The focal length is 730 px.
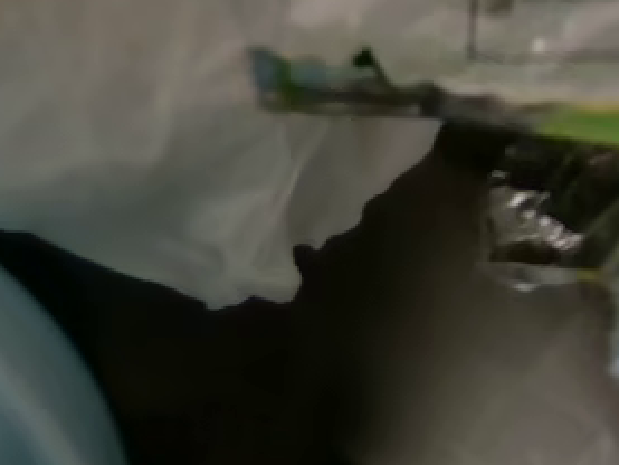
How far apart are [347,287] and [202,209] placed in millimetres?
30

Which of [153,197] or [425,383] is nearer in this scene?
[153,197]

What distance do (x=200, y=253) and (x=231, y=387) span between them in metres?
0.03

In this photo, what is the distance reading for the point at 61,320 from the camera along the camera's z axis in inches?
3.78

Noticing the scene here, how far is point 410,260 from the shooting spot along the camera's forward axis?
100 millimetres

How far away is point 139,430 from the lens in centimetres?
9.9

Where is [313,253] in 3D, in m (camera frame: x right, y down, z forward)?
(0.000, 0.003, 0.098)

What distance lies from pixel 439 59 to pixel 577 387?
66 millimetres

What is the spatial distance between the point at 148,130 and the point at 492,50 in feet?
0.11

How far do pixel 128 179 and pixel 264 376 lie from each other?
0.126ft

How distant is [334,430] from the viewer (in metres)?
0.10

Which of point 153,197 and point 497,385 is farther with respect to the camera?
point 497,385

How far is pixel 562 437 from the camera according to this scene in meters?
0.10

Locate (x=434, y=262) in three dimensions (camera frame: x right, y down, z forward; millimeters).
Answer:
(15, 4, 100)

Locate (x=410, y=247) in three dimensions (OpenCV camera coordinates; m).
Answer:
(0.012, 0.002, 0.099)

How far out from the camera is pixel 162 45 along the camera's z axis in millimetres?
68

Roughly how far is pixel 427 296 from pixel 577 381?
0.074 feet

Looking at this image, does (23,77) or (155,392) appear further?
(155,392)

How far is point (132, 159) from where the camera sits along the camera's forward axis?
7.2 cm

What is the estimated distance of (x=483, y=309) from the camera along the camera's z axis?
10.1 cm

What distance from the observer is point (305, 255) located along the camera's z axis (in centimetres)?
9.8
